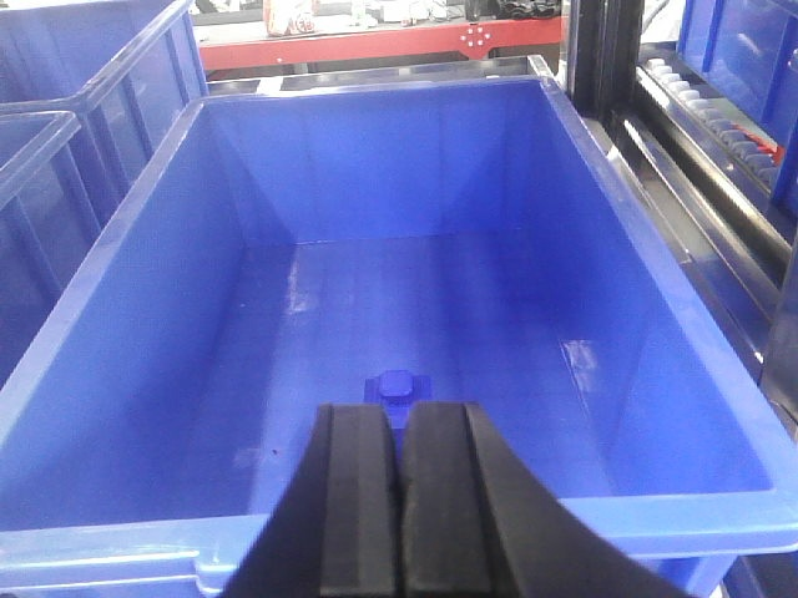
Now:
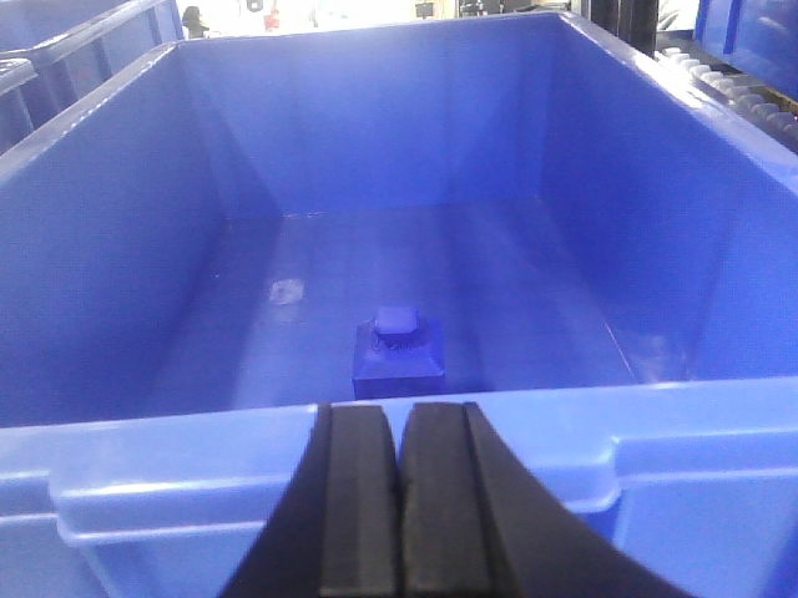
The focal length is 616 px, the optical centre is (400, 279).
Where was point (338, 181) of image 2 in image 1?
[345, 215]
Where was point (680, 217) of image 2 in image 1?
[616, 303]
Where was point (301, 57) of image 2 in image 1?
[313, 115]
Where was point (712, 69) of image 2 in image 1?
[690, 86]
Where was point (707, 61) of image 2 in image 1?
[687, 76]
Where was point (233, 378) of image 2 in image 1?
[263, 405]
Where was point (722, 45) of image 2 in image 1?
[702, 59]
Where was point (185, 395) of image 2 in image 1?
[225, 420]
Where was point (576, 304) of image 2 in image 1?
[544, 341]
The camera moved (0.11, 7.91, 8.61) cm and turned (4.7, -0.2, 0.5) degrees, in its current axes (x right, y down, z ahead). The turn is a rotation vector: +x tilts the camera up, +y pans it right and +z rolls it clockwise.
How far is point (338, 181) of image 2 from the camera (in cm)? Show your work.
Match in image 1: (345, 215)
Lens distortion: small
With the camera's turn undone = (345, 215) rotated by (-4.7, 0.2, -0.5) degrees = (347, 266)
Disparity in y = 266 − 181 = 85 px
Pixels from centre = 266 − 279 = -13 px
Depth = (focal length × move down − pixels from centre × move ahead) / disparity = (616 × 7.91 − (-13) × 8.61) / 85 = (4872.56 − (-111.93)) / 85 = 4984.49 / 85 = 58.6 cm
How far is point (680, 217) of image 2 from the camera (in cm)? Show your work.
Match in image 1: (616, 303)
Lens distortion: small
With the camera's turn undone = (616, 303) rotated by (-4.7, 0.2, -0.5) degrees = (620, 352)
Disparity in y = 352 − 217 = 135 px
Pixels from centre = 352 − 279 = 73 px
Depth = (focal length × move down − pixels from centre × move ahead) / disparity = (616 × 7.91 − 73 × 8.61) / 135 = (4872.56 − 628.53) / 135 = 4244.03 / 135 = 31.4 cm
